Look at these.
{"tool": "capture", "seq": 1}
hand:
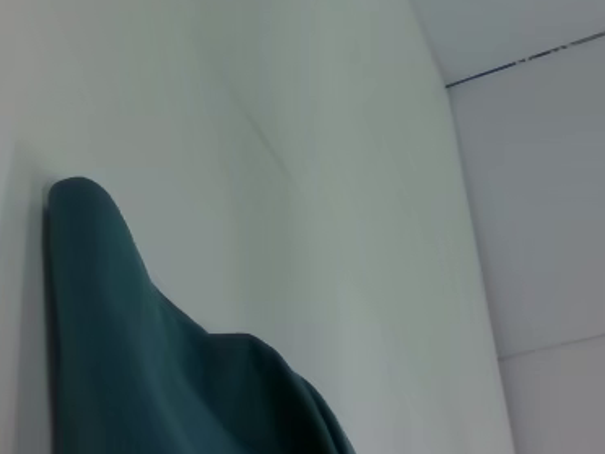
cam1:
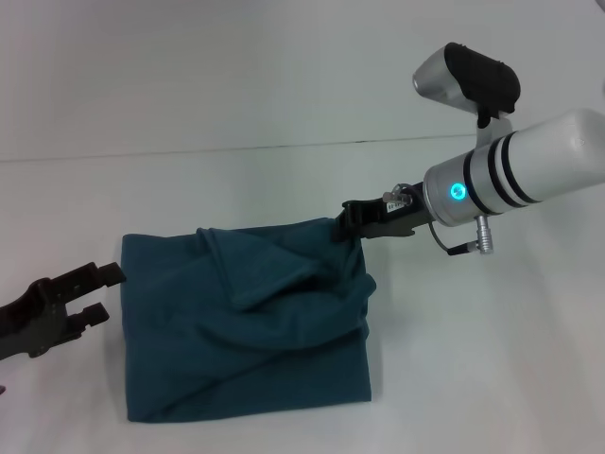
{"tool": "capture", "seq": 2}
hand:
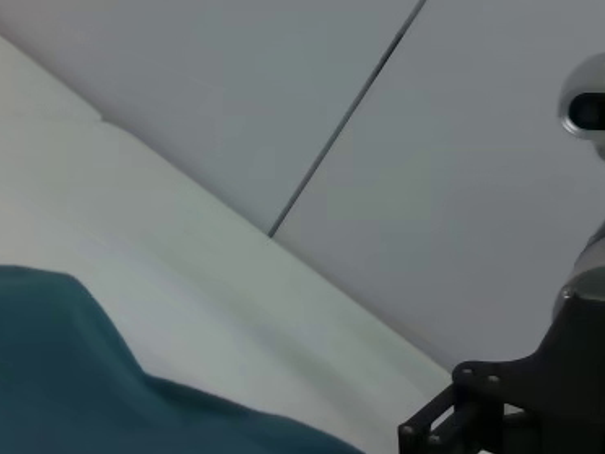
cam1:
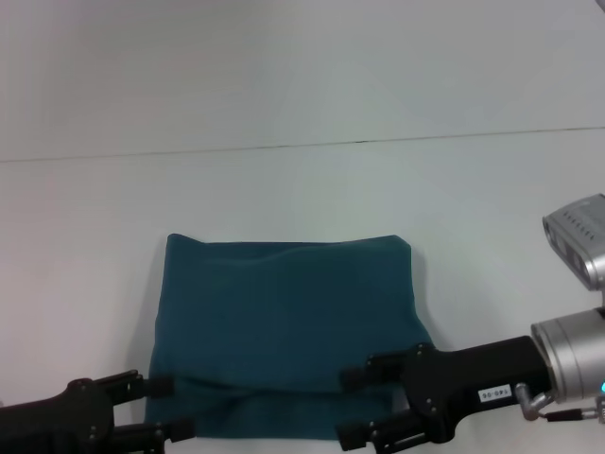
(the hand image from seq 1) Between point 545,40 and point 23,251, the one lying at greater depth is point 545,40.
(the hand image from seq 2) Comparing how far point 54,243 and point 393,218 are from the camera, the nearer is point 54,243.
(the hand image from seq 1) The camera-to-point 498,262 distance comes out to 113 centimeters.
